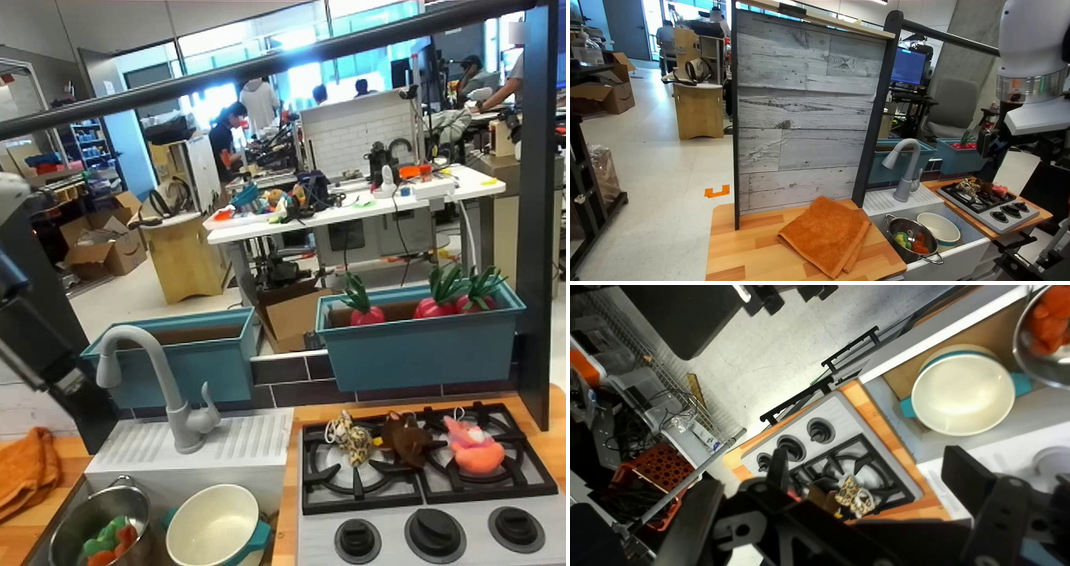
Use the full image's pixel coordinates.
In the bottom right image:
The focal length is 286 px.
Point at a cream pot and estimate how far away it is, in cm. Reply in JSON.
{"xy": [964, 390], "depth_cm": 43.1}
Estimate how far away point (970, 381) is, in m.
0.418
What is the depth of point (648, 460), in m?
1.254
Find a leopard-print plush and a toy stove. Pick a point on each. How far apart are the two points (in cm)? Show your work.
Leopard-print plush: at (848, 491), depth: about 46.4 cm
Toy stove: at (839, 406), depth: about 42.9 cm
Gap across the image: about 13.7 cm
Depth gap = 46.4 - 42.9 = 3.5 cm
Straight-line distance = sqrt(gap across the image^2 + depth gap^2) = sqrt(13.7^2 + 3.5^2) = 14.1 cm
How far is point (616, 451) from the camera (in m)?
1.336
